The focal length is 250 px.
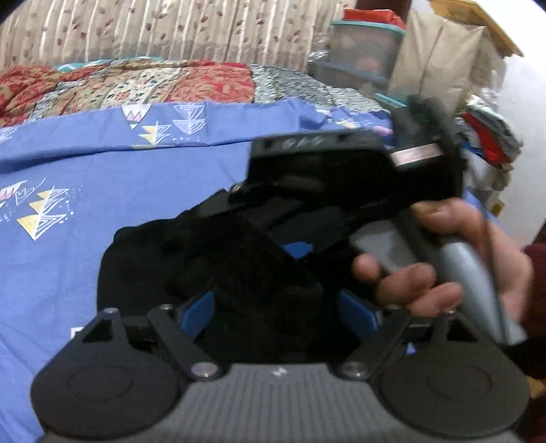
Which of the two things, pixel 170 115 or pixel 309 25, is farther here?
pixel 309 25

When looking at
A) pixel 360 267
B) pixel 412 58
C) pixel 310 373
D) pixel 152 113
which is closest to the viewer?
pixel 310 373

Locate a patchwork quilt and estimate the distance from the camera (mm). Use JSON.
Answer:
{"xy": [153, 85], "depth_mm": 541}

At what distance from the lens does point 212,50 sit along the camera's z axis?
42.14 inches

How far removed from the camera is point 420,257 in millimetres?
121

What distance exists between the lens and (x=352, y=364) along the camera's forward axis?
0.060m

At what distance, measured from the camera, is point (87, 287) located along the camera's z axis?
0.194 metres

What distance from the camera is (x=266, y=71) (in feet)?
2.956

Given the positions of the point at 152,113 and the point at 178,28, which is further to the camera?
the point at 178,28

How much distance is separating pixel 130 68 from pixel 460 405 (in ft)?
3.885

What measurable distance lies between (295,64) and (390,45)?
64.3 cm

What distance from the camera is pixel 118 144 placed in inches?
17.05

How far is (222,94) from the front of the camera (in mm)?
607

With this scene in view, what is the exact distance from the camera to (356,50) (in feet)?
3.395

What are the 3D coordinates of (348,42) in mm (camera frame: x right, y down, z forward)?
(372, -1046, 1053)

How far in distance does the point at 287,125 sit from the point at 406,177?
0.556 m

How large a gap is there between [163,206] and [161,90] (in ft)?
1.387

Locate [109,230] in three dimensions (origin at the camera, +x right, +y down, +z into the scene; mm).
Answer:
(-207, -5, 260)
